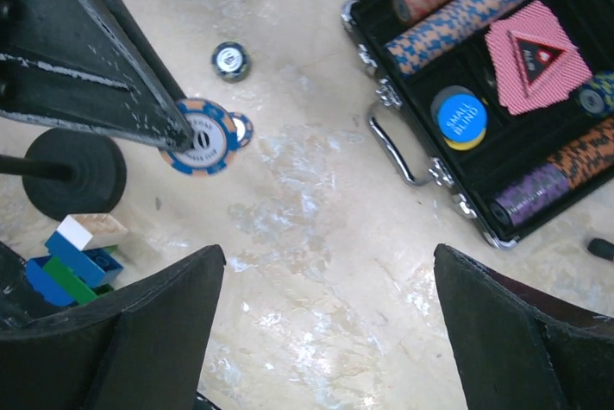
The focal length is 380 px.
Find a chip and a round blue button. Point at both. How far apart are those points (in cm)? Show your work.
Chip: at (203, 161), depth ≈ 19.2 cm
Round blue button: at (461, 112), depth ≈ 38.6 cm
Offset in the image plane ≈ 21.5 cm
Depth offset = 38.6 − 19.2 = 19.4 cm
Distance = √(offset in the image plane² + depth offset²) = √(21.5² + 19.4²) = 29.0 cm
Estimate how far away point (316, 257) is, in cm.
41.2
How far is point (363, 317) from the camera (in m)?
0.411
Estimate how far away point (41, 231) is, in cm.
41.6
